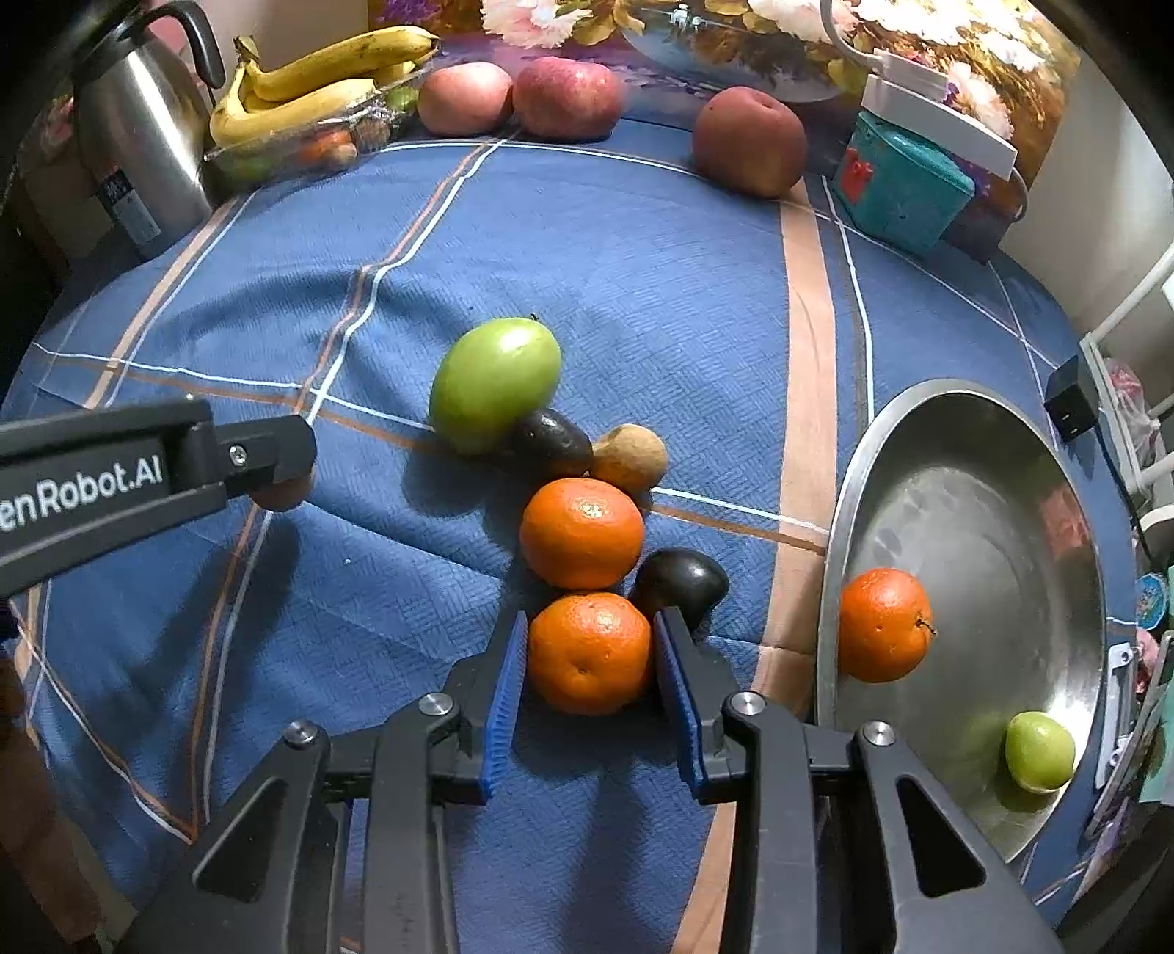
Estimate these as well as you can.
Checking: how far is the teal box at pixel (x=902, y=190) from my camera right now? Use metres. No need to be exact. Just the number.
0.19

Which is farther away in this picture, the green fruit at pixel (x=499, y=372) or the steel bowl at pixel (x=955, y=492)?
steel bowl

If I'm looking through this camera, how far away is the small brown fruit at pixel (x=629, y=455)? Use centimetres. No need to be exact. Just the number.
14

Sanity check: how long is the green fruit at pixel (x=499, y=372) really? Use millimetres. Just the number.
50

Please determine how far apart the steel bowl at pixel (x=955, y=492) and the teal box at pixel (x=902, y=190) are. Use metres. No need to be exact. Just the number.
0.20

